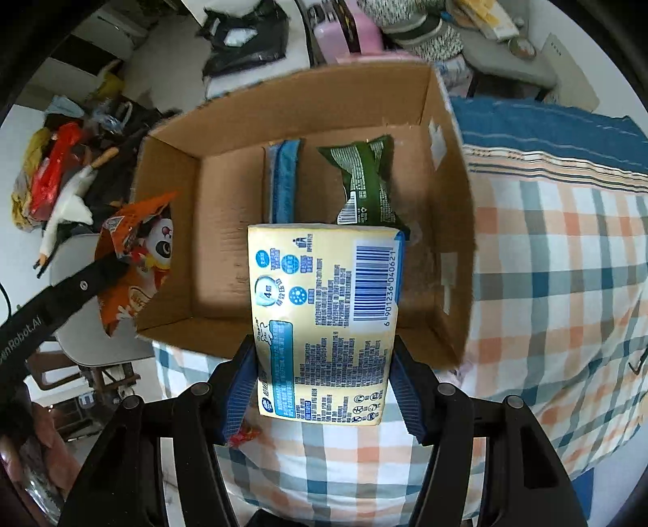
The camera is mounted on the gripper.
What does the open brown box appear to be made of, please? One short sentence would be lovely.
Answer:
It appears to be made of cardboard.
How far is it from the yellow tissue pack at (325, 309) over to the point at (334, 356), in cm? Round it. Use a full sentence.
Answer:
A string stretched from the yellow tissue pack at (325, 309) to the point at (334, 356) would measure 2 cm.
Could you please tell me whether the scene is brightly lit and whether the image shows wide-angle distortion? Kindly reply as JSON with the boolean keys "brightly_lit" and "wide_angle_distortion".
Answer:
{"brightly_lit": true, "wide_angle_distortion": true}
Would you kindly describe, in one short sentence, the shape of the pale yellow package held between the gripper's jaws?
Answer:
It is roughly rectangular.
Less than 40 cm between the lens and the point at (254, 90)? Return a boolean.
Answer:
True
